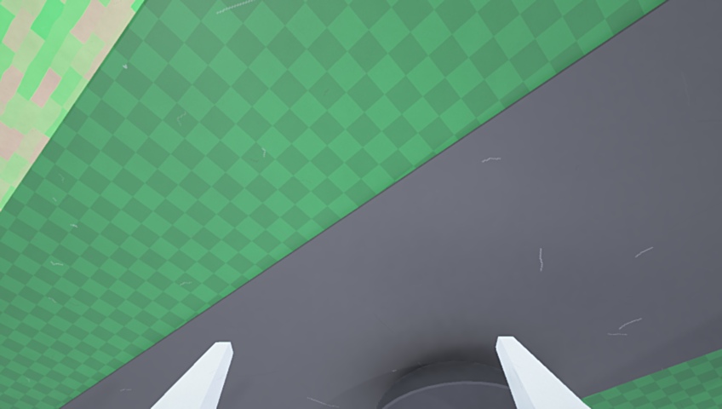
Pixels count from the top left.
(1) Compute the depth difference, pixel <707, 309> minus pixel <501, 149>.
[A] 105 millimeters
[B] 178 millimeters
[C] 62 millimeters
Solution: C
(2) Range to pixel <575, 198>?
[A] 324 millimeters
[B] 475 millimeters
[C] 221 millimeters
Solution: C
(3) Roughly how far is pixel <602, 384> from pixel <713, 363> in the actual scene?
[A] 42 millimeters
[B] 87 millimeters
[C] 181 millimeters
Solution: B
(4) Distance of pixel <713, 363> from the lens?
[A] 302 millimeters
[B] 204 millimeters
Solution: A
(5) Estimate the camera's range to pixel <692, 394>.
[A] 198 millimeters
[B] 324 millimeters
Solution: B
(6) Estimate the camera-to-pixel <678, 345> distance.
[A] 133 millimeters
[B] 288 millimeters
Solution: B
